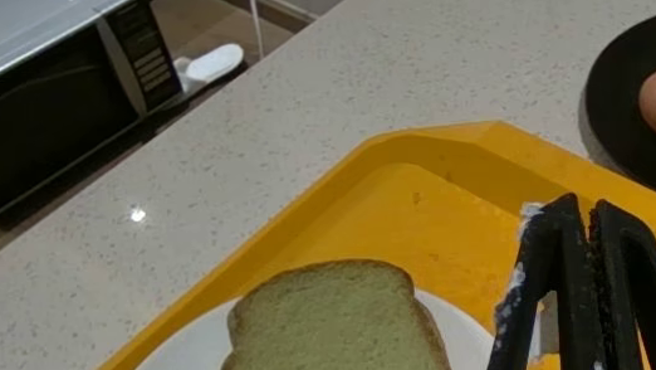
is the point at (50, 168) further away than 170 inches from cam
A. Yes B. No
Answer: B
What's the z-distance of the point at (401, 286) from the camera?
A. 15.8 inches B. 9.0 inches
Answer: A
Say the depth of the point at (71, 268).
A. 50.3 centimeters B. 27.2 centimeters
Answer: A
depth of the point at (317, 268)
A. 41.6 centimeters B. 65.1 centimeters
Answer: A
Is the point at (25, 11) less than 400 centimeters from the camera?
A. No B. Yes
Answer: B
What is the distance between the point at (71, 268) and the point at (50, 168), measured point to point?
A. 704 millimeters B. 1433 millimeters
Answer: B
